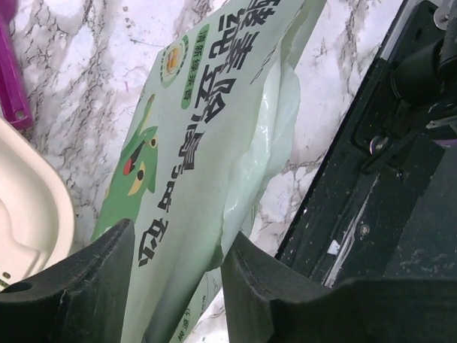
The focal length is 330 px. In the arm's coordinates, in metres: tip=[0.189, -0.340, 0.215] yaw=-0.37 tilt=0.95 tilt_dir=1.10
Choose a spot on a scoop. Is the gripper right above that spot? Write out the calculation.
Scoop: pixel (12, 94)
Going straight down, the gripper lands at: (175, 225)
Offset right in the picture ≈ -0.143 m
Offset up in the picture ≈ 0.120 m
Picture right, in the arm's axes = (cos(yaw), sin(yaw)) = (cos(-0.37), sin(-0.37)) = (0.932, -0.362)
Picture up, in the arm's axes = (-sin(yaw), cos(yaw)) = (0.362, 0.932)
Move = offset right × picture right + offset up × picture up = -0.143 × (0.932, -0.362) + 0.120 × (0.362, 0.932) = (-0.090, 0.164) m
Target = tip + move = (0.189, -0.340) + (-0.090, 0.164) = (0.099, -0.176) m
Length of the move = √((-0.090)² + 0.164²) = 0.187 m
Lined up (within 0.02 m)? 0.187 ≥ 0.02, so no
